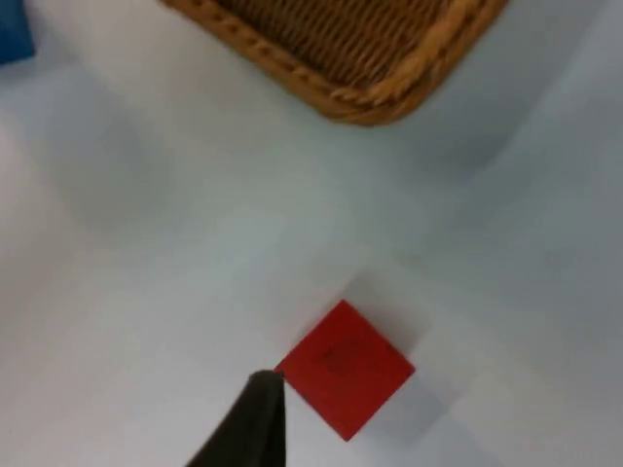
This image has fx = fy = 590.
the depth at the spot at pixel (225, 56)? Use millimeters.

361

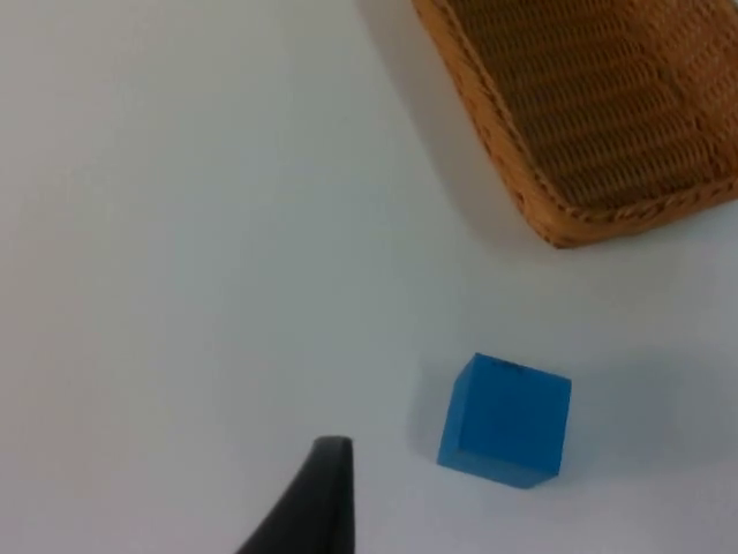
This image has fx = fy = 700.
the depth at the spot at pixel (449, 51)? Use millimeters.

419

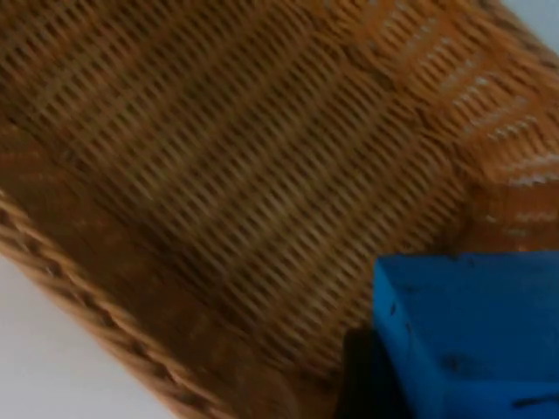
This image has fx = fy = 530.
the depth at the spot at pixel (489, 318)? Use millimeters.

84

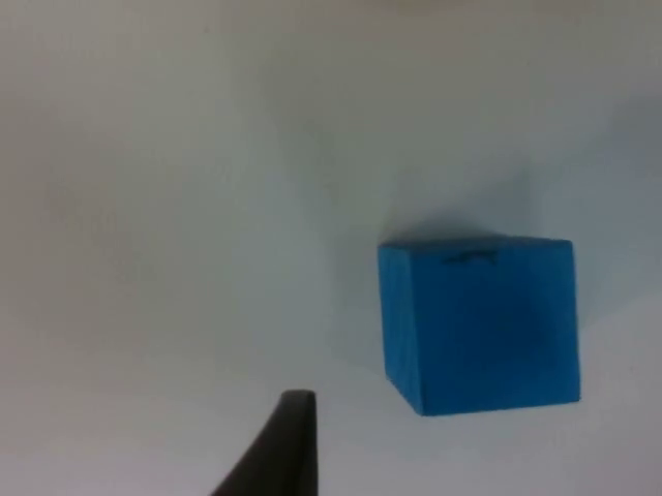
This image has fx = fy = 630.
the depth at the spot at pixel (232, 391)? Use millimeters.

226

